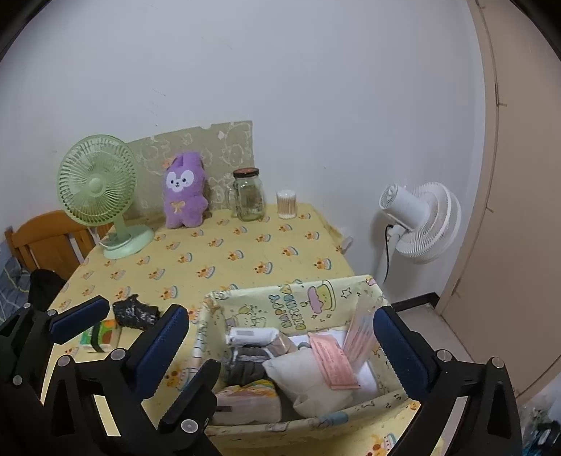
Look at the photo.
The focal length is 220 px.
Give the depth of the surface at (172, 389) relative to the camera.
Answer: 20.1 cm
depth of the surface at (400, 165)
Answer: 72.0 cm
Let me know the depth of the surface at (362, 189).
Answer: 74.8 cm
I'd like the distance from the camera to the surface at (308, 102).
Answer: 60.2 cm
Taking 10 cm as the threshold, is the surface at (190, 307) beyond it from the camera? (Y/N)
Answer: Y
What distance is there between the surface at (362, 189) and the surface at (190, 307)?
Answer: 66.2 cm
